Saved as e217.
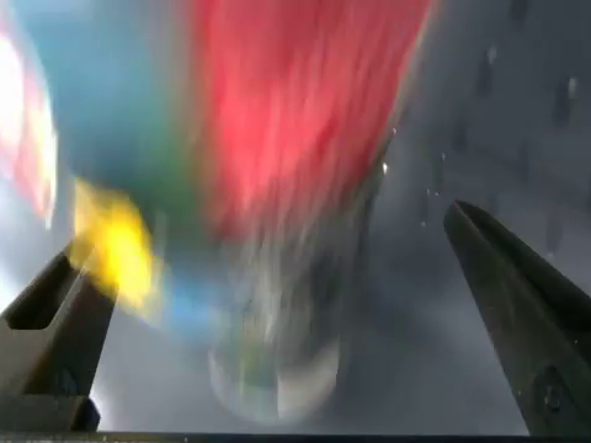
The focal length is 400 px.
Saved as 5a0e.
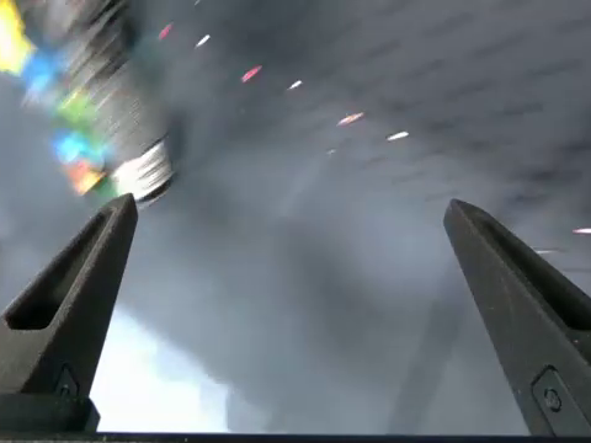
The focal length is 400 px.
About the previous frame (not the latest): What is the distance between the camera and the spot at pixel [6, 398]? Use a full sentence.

The depth of the spot at pixel [6, 398] is 0.059 m.

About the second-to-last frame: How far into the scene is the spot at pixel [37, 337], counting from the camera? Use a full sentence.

The camera sees the spot at pixel [37, 337] at a depth of 0.071 m.

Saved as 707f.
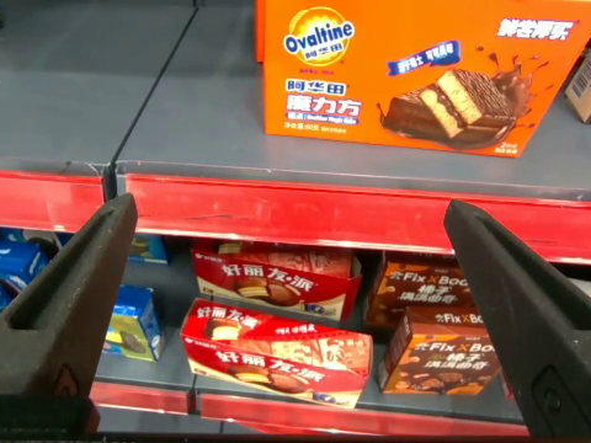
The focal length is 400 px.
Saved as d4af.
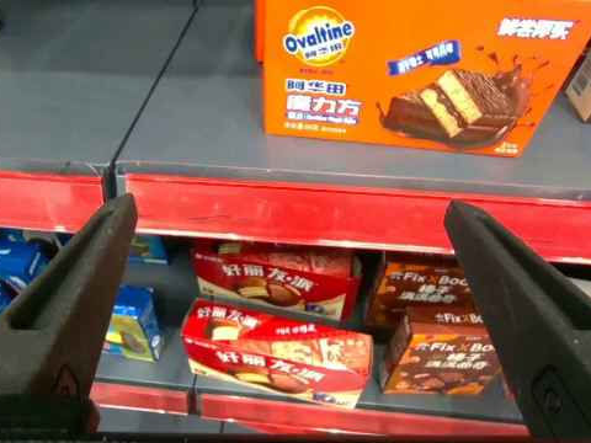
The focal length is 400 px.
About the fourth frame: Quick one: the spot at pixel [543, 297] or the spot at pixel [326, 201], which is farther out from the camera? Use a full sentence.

Ranking the spot at pixel [326, 201] and the spot at pixel [543, 297] by depth, the farther comes out as the spot at pixel [326, 201].

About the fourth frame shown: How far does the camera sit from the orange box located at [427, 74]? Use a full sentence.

The orange box located at [427, 74] lies at roughly 0.236 m from the camera.

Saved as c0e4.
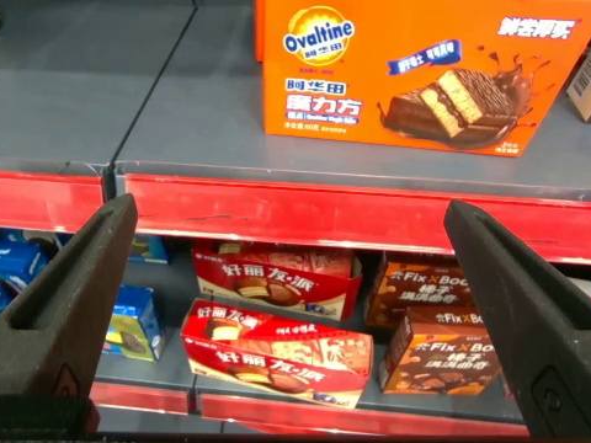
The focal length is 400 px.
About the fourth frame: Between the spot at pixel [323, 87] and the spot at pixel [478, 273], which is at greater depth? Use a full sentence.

As for the spot at pixel [323, 87] and the spot at pixel [478, 273], the farther away is the spot at pixel [323, 87].

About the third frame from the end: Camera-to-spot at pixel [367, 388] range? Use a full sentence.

The spot at pixel [367, 388] appears at a camera distance of 0.557 m.

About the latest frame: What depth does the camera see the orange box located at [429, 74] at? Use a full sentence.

The orange box located at [429, 74] has a depth from the camera of 0.235 m.

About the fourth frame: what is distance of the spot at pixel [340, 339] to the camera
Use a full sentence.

The distance between the lens and the spot at pixel [340, 339] is 0.491 m.

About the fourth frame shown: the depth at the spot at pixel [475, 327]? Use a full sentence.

Along the camera's viewing axis, the spot at pixel [475, 327] is 0.450 m out.

